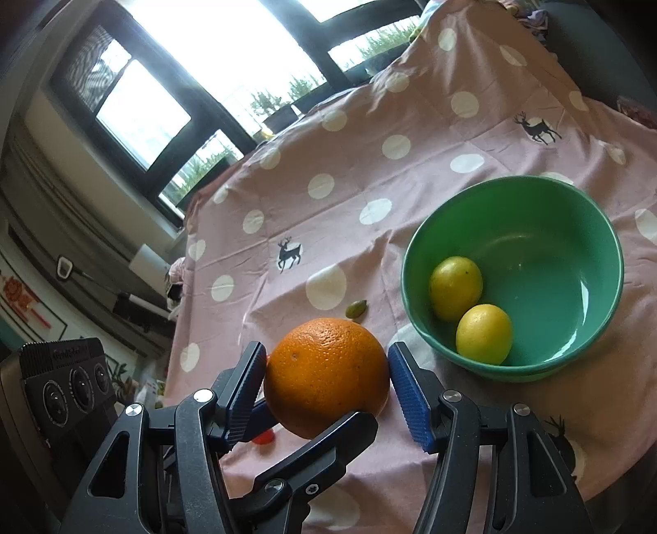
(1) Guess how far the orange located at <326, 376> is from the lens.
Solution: Depth: 0.10 m.
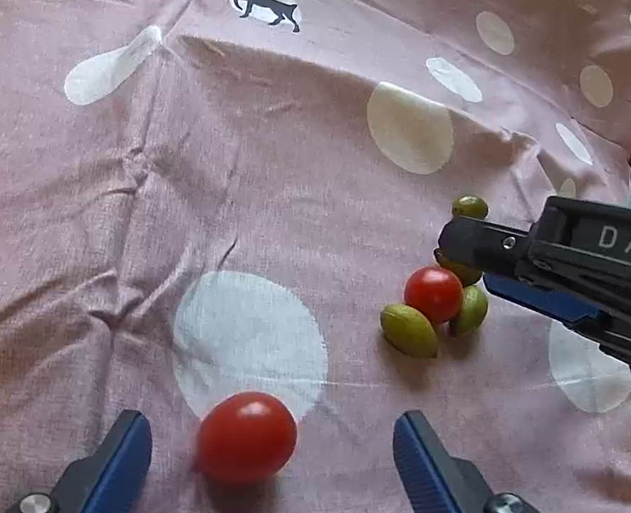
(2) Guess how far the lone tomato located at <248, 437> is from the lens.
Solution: Depth: 0.12 m.
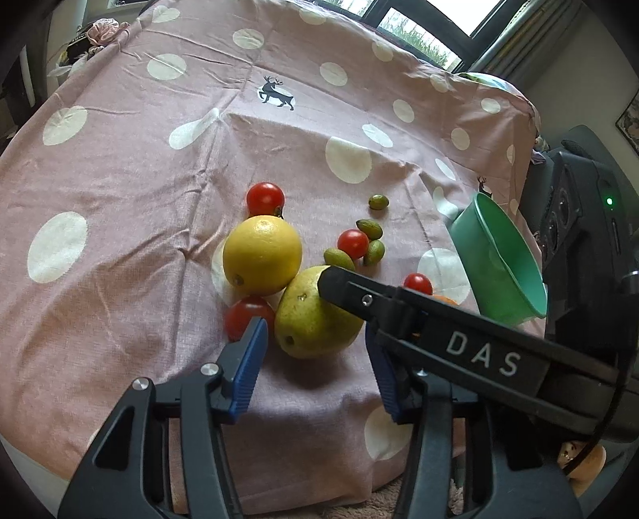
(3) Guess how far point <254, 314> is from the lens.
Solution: Depth: 0.14 m.
